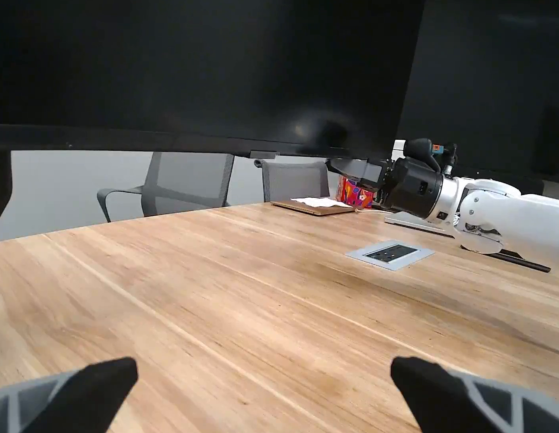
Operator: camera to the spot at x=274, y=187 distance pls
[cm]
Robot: about 151.3 centimetres
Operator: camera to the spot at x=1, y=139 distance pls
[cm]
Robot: about 20.0 centimetres
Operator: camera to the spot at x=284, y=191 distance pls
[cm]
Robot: about 156.8 centimetres
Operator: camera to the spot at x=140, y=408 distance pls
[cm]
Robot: about 31.1 centimetres
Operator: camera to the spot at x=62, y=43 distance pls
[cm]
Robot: about 21.6 centimetres
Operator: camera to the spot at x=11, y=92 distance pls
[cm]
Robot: about 19.9 centimetres
